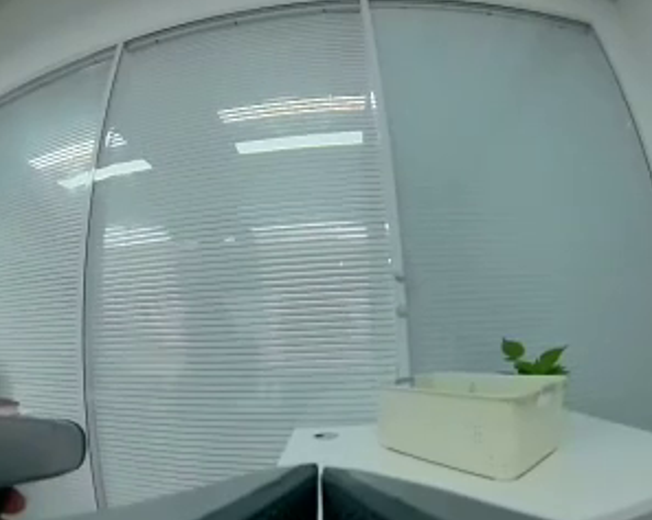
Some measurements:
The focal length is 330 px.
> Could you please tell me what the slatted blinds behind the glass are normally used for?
They are normally used to control light and give privacy.
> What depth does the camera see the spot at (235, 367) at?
954 mm
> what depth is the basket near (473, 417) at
481 mm
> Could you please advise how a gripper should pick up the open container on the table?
Grip it gently by the rim and keep it level.
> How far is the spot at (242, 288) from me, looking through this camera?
1009 mm
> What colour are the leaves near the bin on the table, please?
The leaves are green.
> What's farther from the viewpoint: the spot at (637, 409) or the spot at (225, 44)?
the spot at (225, 44)
